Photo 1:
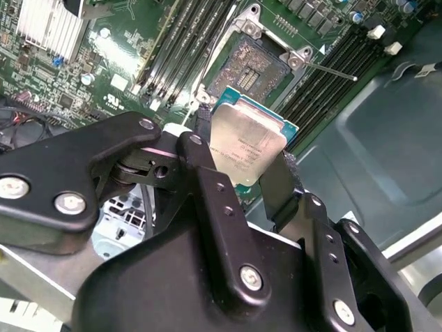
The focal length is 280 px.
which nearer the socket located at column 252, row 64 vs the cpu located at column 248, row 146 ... the cpu
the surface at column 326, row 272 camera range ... 7.7 cm
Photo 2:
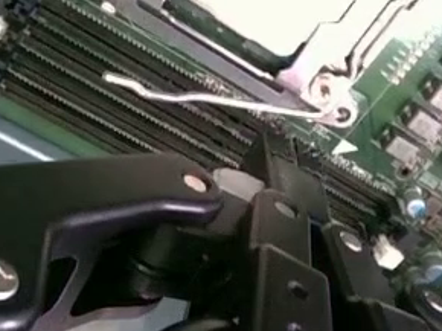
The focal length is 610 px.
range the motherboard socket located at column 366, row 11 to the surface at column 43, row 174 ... 11.6 cm
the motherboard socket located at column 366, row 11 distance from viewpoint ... 17.5 cm
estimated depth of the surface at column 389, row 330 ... 9.1 cm
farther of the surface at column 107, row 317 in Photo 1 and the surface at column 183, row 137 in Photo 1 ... the surface at column 183, row 137 in Photo 1
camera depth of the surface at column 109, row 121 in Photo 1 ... 9.4 cm
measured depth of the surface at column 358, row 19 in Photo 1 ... 21.1 cm
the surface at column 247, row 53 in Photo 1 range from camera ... 23.3 cm
